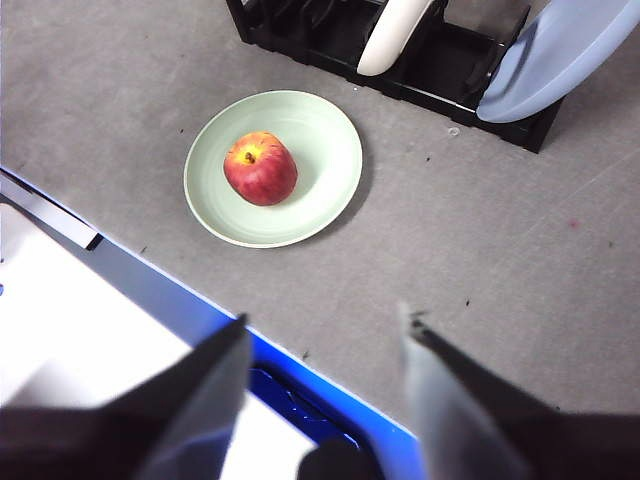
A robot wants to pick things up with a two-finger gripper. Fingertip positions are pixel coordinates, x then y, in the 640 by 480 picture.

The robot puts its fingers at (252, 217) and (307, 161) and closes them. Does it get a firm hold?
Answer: No

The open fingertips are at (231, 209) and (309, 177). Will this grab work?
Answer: No

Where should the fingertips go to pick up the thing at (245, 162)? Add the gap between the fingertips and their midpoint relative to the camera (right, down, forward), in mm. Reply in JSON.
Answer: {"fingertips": [[222, 191], [299, 153]], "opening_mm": 90, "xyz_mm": [-70, -70, 473]}

